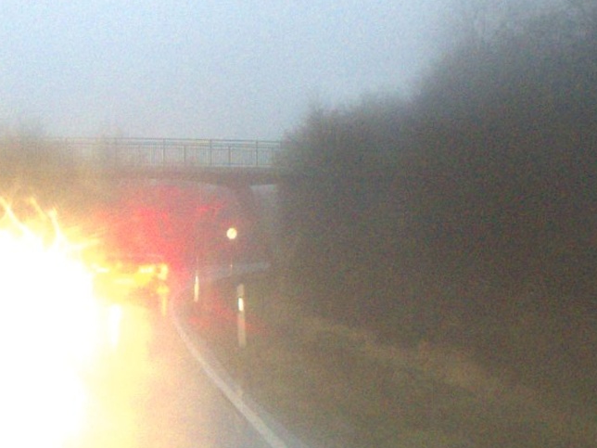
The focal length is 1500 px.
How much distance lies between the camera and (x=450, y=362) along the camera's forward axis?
24.3 m

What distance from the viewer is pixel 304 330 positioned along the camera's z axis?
3020 cm

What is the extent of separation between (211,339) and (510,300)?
519 centimetres

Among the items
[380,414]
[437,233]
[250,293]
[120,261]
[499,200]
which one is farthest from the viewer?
[120,261]

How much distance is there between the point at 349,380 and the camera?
1774cm

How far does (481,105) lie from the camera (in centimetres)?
4074

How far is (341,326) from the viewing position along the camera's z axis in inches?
1266

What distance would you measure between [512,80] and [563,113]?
13926 millimetres

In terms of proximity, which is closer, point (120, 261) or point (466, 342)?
point (466, 342)

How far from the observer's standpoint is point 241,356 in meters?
25.9

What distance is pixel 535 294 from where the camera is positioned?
24.3 metres

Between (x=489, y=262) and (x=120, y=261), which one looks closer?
(x=489, y=262)

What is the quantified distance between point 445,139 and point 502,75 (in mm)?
9302

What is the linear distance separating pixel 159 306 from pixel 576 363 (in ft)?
51.4

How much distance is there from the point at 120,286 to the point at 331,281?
9798mm

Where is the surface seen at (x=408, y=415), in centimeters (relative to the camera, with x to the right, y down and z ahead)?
(105, 176, 1468)

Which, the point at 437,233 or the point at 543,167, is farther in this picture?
the point at 437,233

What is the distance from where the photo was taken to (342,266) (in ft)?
150

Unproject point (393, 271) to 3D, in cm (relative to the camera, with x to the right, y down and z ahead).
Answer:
(245, 118, 3976)

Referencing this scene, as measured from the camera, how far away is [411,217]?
3286 cm

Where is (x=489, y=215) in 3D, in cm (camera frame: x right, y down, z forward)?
(355, -14, 2894)

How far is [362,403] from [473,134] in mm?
16654

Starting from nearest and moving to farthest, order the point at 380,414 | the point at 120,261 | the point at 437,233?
the point at 380,414 < the point at 437,233 < the point at 120,261
